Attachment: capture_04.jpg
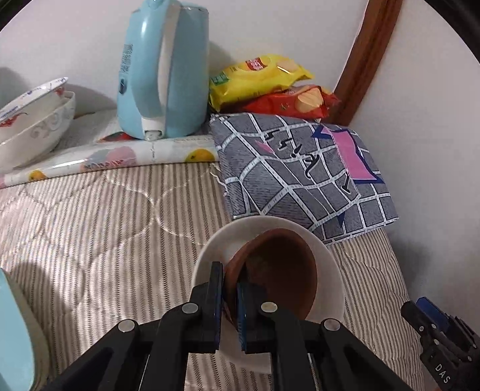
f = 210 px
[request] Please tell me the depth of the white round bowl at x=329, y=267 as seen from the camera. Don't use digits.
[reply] sixteen centimetres
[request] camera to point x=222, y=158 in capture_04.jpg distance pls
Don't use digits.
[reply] twenty-four centimetres
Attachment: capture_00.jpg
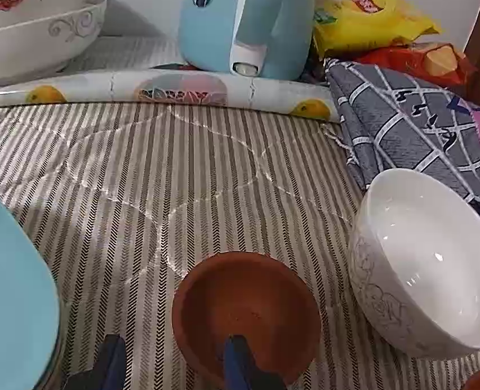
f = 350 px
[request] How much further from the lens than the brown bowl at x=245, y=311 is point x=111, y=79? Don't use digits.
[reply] eleven centimetres
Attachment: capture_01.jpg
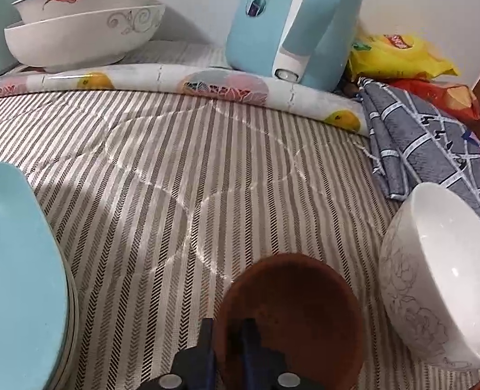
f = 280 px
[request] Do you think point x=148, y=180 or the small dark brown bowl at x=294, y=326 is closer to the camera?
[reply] the small dark brown bowl at x=294, y=326
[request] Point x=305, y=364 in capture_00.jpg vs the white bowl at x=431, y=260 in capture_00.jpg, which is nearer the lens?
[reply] point x=305, y=364 in capture_00.jpg
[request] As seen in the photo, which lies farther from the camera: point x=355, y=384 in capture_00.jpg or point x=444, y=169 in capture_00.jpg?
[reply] point x=444, y=169 in capture_00.jpg
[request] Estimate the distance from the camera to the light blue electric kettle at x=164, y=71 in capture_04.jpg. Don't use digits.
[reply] twenty centimetres
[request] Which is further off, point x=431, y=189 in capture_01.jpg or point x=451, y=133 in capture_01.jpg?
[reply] point x=451, y=133 in capture_01.jpg
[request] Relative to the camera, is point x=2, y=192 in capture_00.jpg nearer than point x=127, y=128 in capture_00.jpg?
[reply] yes
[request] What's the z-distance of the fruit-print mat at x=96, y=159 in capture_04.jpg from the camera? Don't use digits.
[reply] twenty-one centimetres
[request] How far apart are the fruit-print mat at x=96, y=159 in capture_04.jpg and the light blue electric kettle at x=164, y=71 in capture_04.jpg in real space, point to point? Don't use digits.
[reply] fourteen centimetres
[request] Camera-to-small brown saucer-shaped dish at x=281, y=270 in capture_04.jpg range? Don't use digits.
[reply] twelve centimetres
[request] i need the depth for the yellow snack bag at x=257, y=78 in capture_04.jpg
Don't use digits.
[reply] thirty centimetres
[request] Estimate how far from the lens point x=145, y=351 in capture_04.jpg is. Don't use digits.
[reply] five centimetres
